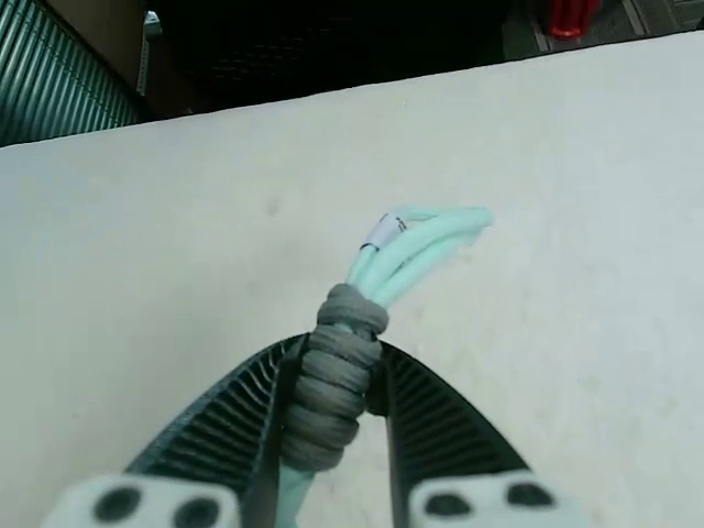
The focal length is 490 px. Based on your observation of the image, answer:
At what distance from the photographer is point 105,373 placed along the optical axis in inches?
13.32

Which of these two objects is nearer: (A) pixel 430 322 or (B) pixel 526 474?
(B) pixel 526 474

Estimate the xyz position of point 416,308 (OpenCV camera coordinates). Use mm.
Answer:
(35, 29, 320)

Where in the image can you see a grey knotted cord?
(330, 392)

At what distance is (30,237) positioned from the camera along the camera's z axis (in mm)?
390

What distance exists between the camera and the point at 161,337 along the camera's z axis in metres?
0.341

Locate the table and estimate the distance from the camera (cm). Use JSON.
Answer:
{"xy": [165, 243], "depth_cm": 36.8}

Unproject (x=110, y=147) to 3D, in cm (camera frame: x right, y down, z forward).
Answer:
(-20.7, -9.6, 40.9)

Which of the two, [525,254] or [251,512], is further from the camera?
[525,254]

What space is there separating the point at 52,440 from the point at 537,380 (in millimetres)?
313

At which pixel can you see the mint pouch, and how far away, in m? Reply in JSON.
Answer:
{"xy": [424, 237], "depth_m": 0.146}

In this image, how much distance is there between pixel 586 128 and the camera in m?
0.349

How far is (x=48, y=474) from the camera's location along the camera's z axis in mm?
318

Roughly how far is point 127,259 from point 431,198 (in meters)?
0.228

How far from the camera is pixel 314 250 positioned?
0.347 metres

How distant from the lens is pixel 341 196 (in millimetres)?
360

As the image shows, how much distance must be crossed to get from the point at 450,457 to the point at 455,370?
21.9 cm

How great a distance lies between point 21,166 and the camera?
1.368 feet

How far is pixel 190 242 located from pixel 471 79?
24.4 cm
